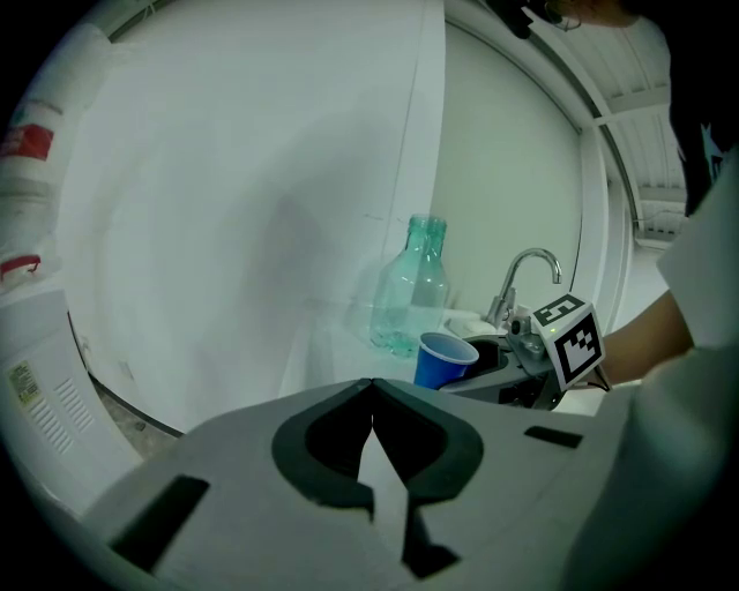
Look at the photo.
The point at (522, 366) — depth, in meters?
0.130
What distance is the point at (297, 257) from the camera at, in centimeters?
36.4
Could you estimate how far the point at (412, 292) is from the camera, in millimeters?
268
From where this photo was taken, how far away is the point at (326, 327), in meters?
0.328
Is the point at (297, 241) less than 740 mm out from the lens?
Yes.
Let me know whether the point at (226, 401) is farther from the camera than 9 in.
Yes.
